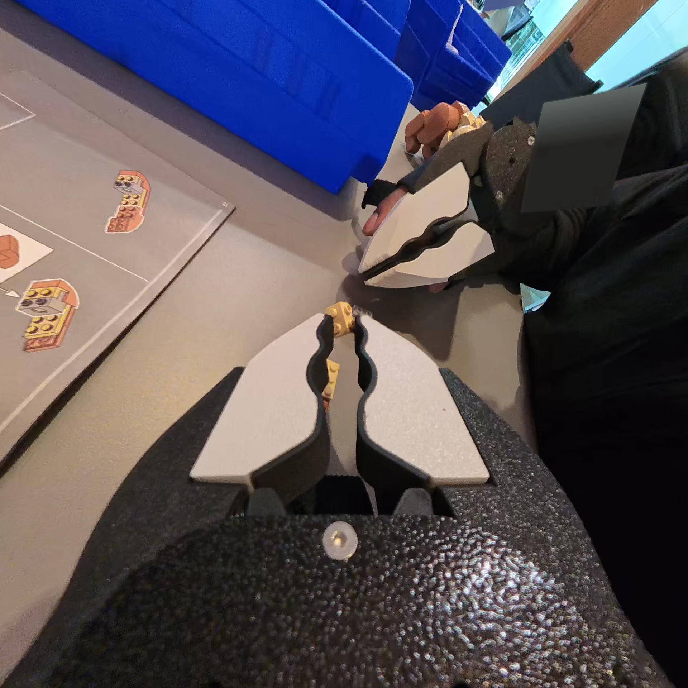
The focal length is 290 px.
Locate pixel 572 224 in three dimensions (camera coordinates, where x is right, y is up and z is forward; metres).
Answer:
(0.252, 0.132, 0.318)

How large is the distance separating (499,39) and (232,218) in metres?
0.841

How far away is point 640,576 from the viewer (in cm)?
18.5

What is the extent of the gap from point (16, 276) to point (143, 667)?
0.513 feet

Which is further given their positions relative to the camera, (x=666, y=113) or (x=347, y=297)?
(x=347, y=297)

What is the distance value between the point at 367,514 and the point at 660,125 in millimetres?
230

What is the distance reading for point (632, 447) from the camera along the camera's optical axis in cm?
21.4

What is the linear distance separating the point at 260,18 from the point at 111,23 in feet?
0.325

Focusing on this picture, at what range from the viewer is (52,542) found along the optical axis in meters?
0.100

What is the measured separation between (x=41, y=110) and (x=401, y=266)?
220mm

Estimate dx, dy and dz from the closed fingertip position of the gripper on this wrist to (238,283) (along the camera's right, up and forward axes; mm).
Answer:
(-65, 26, 36)

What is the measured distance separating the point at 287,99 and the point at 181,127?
7.8 centimetres

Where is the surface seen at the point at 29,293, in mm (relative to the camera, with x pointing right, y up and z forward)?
(-131, 21, 121)

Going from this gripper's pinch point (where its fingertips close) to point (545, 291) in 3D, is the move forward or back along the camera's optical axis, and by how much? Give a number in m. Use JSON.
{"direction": "forward", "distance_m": 0.237}

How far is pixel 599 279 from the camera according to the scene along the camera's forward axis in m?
0.280

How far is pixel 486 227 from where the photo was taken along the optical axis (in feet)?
0.662

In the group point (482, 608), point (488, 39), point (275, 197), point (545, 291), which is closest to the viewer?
point (482, 608)

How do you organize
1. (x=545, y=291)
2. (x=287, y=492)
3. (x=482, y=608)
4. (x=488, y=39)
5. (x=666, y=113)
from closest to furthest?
(x=482, y=608) → (x=287, y=492) → (x=666, y=113) → (x=545, y=291) → (x=488, y=39)

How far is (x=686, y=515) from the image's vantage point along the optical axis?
0.596ft

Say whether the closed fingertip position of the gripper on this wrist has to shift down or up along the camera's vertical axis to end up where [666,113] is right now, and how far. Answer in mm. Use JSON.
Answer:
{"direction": "up", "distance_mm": 87}

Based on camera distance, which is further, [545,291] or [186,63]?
[545,291]

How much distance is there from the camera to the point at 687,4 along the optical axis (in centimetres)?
253.4

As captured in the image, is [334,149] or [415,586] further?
[334,149]

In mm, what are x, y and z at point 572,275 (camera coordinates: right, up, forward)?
(249, 75, 314)

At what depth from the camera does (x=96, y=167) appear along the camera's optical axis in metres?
0.162

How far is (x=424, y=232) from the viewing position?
0.605 feet

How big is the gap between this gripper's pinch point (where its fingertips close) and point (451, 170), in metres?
0.127
